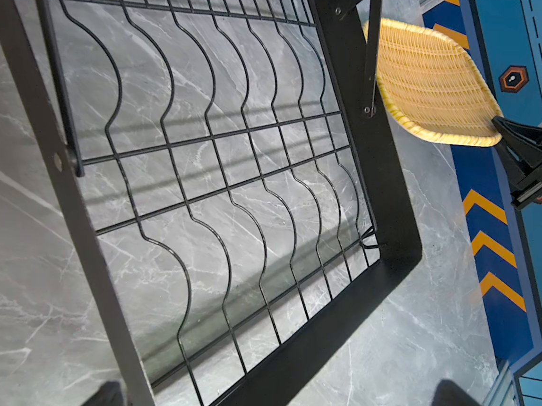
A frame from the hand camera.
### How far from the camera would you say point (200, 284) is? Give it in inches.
9.2 in

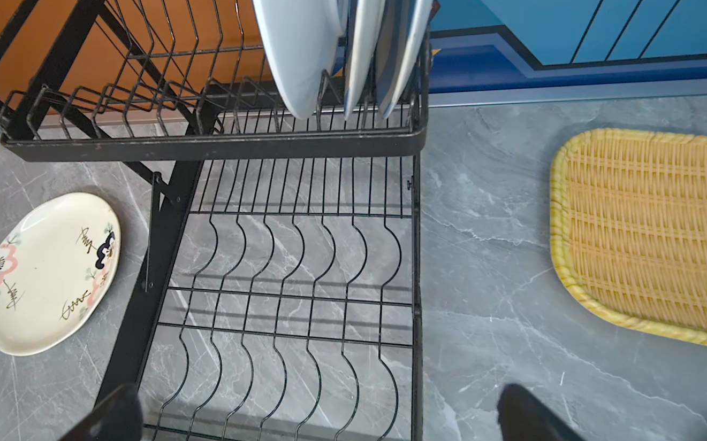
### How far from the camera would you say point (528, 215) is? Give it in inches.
16.3 in

